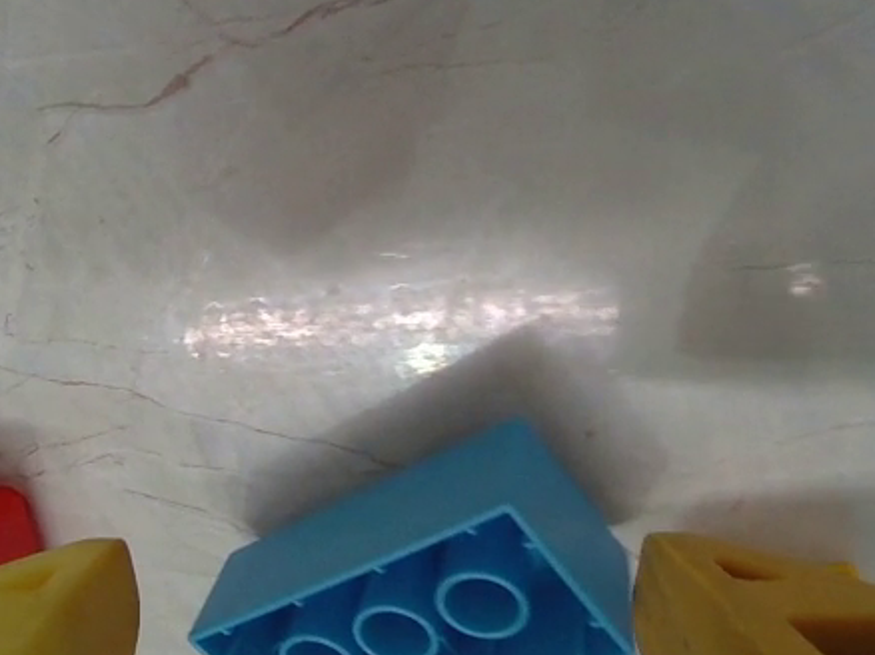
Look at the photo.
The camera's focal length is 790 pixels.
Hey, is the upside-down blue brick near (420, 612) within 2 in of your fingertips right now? yes
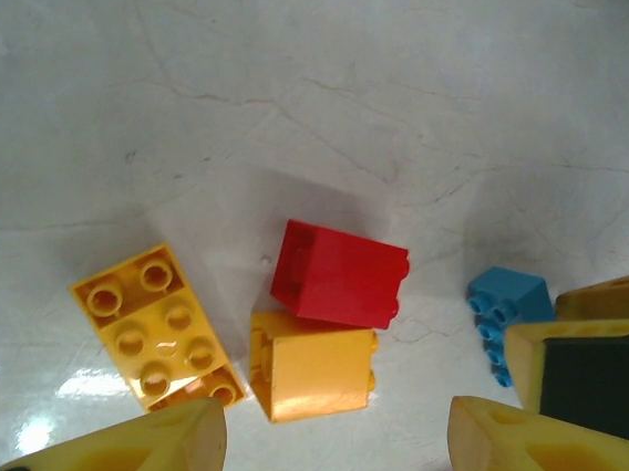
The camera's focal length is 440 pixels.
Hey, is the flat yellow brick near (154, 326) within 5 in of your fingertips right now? yes
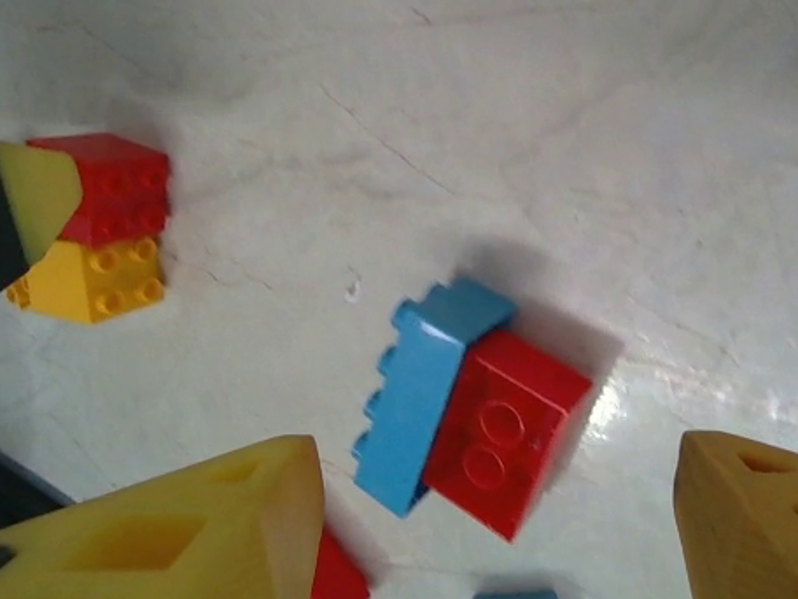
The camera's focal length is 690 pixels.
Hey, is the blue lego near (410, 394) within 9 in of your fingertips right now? yes
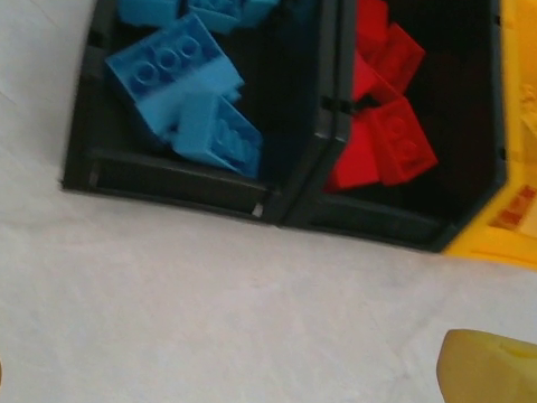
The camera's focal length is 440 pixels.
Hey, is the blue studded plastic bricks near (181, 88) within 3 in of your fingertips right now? no
